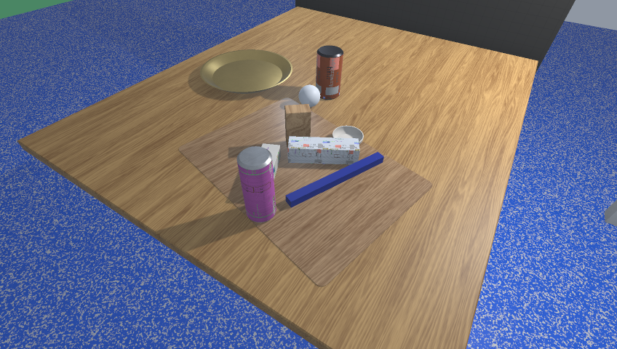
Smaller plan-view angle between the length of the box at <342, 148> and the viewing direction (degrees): 90
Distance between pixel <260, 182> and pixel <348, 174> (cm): 21
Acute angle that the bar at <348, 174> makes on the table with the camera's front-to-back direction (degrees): 55
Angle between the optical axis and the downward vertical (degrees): 46
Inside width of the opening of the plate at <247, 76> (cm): 25
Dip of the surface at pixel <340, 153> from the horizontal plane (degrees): 88
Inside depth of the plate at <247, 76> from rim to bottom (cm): 2
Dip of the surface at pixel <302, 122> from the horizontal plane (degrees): 90
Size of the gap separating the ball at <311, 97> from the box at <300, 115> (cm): 11
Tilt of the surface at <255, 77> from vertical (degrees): 90
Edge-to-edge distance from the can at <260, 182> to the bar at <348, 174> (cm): 2
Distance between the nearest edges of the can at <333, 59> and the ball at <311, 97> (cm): 2
